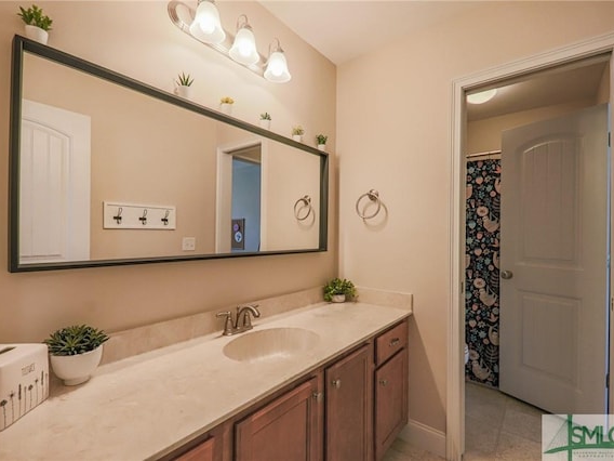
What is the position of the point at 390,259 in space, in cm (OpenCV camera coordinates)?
(54, 18, 193)

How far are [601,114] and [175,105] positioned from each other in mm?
2471

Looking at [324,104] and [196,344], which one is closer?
[196,344]

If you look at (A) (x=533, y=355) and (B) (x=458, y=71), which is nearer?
(B) (x=458, y=71)

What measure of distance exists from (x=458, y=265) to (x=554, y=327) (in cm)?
108

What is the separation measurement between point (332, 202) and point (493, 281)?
1.63 metres

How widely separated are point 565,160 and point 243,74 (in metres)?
2.17

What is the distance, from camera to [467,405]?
227 cm

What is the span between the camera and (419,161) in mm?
1829

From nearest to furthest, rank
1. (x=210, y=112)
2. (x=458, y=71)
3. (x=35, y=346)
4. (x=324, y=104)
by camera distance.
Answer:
(x=35, y=346)
(x=210, y=112)
(x=458, y=71)
(x=324, y=104)

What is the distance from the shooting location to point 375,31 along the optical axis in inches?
73.5

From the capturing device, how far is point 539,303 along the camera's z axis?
2176 millimetres

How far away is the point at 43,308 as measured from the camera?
945 mm

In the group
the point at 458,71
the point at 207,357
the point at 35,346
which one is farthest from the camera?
the point at 458,71

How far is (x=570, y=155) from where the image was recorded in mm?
2039

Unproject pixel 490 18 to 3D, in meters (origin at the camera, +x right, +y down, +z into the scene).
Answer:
(0.99, -1.14, 1.63)

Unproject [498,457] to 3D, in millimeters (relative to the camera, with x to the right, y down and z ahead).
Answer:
(1088, 1284, 1715)

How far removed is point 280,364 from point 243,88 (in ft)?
4.36

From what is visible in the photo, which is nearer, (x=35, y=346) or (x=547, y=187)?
(x=35, y=346)

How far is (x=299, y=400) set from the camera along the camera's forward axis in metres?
1.04

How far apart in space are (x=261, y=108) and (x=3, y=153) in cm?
110

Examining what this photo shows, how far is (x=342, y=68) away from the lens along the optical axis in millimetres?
2199

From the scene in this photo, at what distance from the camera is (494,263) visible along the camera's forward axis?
2.62 meters
